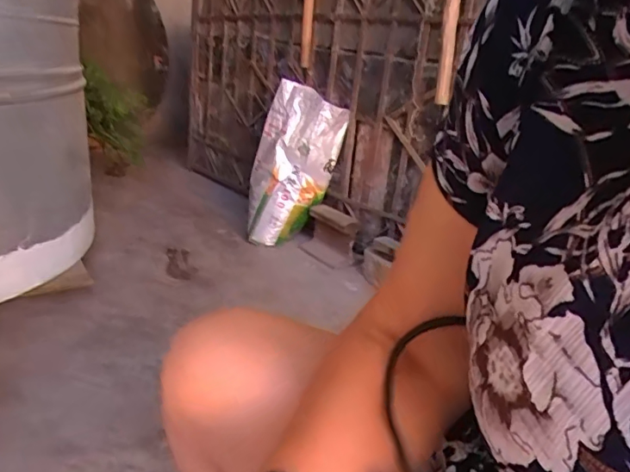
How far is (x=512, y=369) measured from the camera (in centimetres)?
19.6

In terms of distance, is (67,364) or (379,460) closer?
(379,460)

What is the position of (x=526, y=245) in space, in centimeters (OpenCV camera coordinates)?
(8.4, 0.4, 20.9)

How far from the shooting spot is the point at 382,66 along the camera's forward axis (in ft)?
4.909

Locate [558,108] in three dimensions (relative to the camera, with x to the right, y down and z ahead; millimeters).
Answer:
(95, -50, 205)

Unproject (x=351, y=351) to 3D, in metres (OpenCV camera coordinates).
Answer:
(0.023, 0.075, 0.340)

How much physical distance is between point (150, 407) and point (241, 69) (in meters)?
1.345

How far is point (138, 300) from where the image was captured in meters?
1.475

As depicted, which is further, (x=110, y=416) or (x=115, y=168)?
(x=115, y=168)

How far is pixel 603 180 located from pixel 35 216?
138.4 cm

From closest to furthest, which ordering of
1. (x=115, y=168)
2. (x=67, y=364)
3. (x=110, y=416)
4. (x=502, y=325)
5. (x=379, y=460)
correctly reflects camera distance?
(x=502, y=325)
(x=379, y=460)
(x=110, y=416)
(x=67, y=364)
(x=115, y=168)

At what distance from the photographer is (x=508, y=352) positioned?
19.9 centimetres

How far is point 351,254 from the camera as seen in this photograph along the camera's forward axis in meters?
1.608

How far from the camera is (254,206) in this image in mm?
1748

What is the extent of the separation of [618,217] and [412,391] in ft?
0.639

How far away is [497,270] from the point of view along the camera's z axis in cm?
22.0

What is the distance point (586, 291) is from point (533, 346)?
27 millimetres

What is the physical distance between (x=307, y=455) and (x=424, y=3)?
50.67 inches

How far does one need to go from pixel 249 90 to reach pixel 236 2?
11.78 inches

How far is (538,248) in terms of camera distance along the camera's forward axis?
0.201 meters

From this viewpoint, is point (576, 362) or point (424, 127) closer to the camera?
point (576, 362)

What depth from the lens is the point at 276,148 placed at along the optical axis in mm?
1638

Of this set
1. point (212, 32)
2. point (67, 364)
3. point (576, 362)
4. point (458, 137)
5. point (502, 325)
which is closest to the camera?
point (576, 362)
